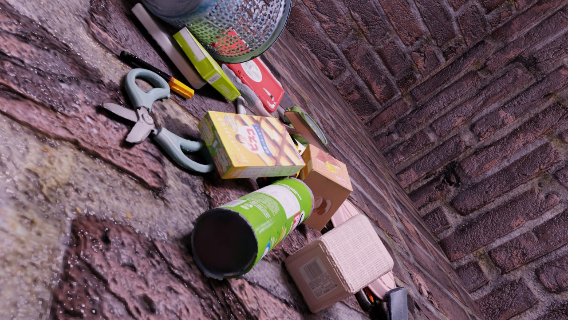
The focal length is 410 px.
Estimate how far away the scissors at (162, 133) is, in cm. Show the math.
Opposite edges: (132, 69), (201, 172)
Actual size parallel to the image plane ≈ 14.7 cm
Size in the image = √((201 − 132)² + (172 − 69)²) = 124 px
Distance = focal length × actual size ÷ size in the image = 410 × 14.7 ÷ 124 = 48.6 cm
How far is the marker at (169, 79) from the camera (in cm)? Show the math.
Opposite edges: (121, 51), (192, 96)
Actual size parallel to the image plane ≈ 11.3 cm
Size in the image = √((192 − 121)² + (96 − 51)²) = 84 px
Distance = focal length × actual size ÷ size in the image = 410 × 11.3 ÷ 84 = 55.2 cm
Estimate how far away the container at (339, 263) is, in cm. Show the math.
Opposite edges: (298, 288), (379, 237)
Actual size parallel to the image plane ≈ 12.8 cm
Size in the image = √((379 − 298)² + (288 − 237)²) = 96 px
Distance = focal length × actual size ÷ size in the image = 410 × 12.8 ÷ 96 = 54.7 cm
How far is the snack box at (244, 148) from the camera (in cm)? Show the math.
Opposite edges: (198, 124), (304, 164)
Actual size parallel to the image plane ≈ 15.5 cm
Size in the image = √((304 − 198)² + (164 − 124)²) = 113 px
Distance = focal length × actual size ÷ size in the image = 410 × 15.5 ÷ 113 = 56.2 cm
